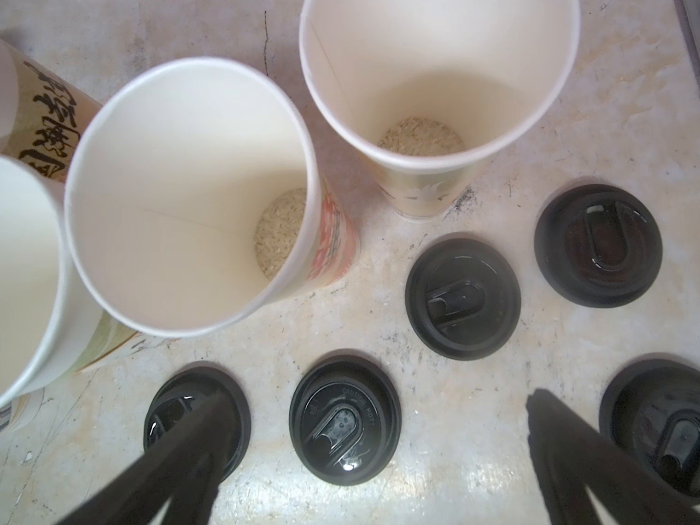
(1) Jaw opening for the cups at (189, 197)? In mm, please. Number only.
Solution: 89
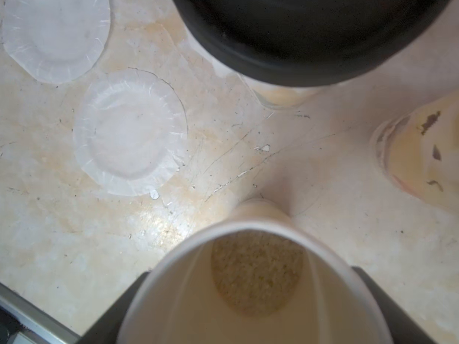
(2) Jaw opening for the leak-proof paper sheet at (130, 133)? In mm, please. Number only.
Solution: 119
